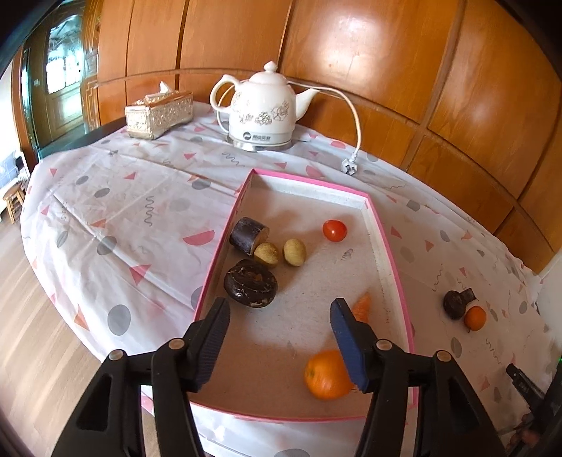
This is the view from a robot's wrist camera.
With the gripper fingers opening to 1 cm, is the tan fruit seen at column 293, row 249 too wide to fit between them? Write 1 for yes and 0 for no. 1
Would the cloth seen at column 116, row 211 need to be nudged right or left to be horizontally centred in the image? right
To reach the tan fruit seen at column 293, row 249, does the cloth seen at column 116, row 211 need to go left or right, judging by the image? right
